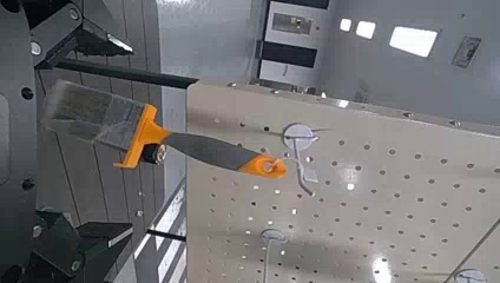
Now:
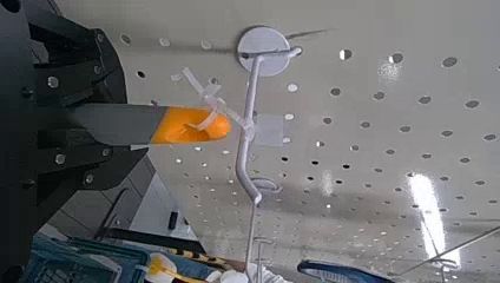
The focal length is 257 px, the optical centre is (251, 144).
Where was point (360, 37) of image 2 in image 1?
[349, 134]
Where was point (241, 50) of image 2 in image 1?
[286, 134]
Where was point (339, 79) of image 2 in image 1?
[336, 156]
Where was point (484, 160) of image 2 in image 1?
[421, 217]
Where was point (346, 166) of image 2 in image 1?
[336, 220]
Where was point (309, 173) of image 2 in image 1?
[310, 226]
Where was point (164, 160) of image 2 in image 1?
[199, 208]
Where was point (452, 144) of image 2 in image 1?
[401, 204]
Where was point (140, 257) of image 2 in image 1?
out of view
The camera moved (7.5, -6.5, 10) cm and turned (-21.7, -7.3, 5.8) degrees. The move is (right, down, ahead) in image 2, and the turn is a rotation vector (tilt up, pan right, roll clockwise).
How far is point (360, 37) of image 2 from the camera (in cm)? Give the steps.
In image 1: (349, 134)
Lens distortion: small
With the camera's turn undone = (349, 134) rotated by (21.7, 7.3, -5.8) degrees = (395, 12)
Shift in x = 395 - 360 = 35 px
Pixels from centre = 395 - 251 = 144 px
Depth = (focal length * move right - pixels from centre * move ahead) / shift = (257 * 7.5 - 144 * 10) / 35 = (1927.5 - 1440) / 35 = 487.5 / 35 = 13.9 cm
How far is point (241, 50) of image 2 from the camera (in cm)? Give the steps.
In image 1: (286, 134)
Lens distortion: small
With the camera's turn undone = (286, 134) rotated by (21.7, 7.3, -5.8) degrees = (319, 22)
Shift in x = 319 - 241 = 78 px
Pixels from centre = 319 - 251 = 68 px
Depth = (focal length * move right - pixels from centre * move ahead) / shift = (257 * 7.5 - 68 * 10) / 78 = (1927.5 - 680) / 78 = 1247.5 / 78 = 16.0 cm
